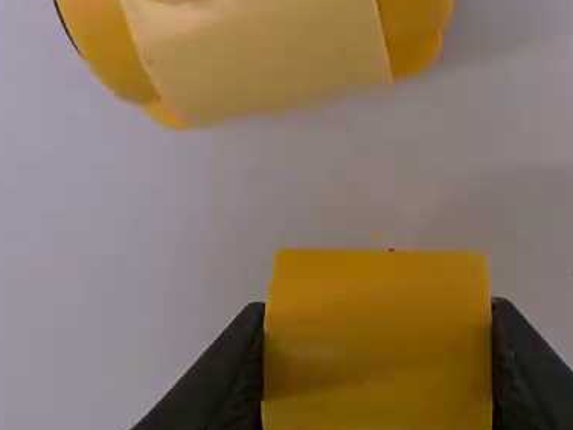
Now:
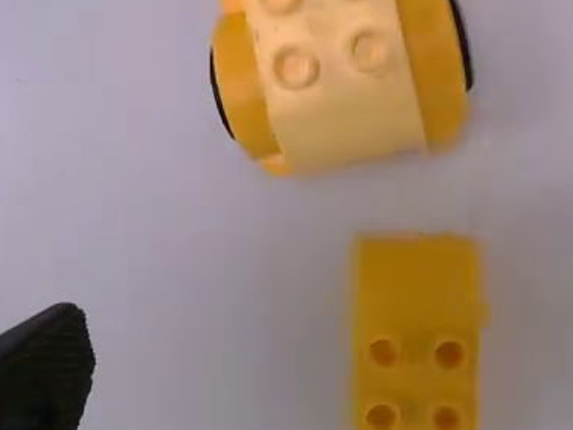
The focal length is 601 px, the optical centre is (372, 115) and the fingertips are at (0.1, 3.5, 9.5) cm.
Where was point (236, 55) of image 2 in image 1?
out of view
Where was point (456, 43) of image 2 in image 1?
out of view
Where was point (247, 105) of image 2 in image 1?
[103, 26]
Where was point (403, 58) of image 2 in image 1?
out of view
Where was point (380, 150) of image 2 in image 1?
[322, 88]
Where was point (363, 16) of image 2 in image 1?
out of view
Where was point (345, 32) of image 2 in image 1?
out of view
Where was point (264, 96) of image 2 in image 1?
[124, 14]
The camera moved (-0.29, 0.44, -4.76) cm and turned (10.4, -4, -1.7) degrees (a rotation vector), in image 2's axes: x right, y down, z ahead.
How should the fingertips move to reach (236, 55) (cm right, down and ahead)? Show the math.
In image 1: out of view, so can't triangulate
Depth by eye ≈ 13.3 cm
Right of the camera = (x - centre x) · depth / focal length = (236 - 372) · 13.3 / 601 = -3.0 cm
Down from the camera = (y - centre y) · depth / focal length = (55 - 115) · 13.3 / 601 = -1.3 cm
From the fingertips = (right, down, depth) - fingertips = (-3.0, -1.3, 13.3) - (0.1, 3.5, 9.5) = (-3.1, -4.8, 3.8) cm
Would the fingertips close on that exact spot? no
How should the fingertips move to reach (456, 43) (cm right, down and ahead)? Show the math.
In image 1: out of view, so can't triangulate
Depth by eye ≈ 13.6 cm
Right of the camera = (x - centre x) · depth / focal length = (456 - 372) · 13.6 / 601 = 1.9 cm
Down from the camera = (y - centre y) · depth / focal length = (43 - 115) · 13.6 / 601 = -1.6 cm
From the fingertips = (right, down, depth) - fingertips = (1.9, -1.6, 13.6) - (0.1, 3.5, 9.5) = (1.8, -5.1, 4.1) cm
Would the fingertips close on that exact spot? no
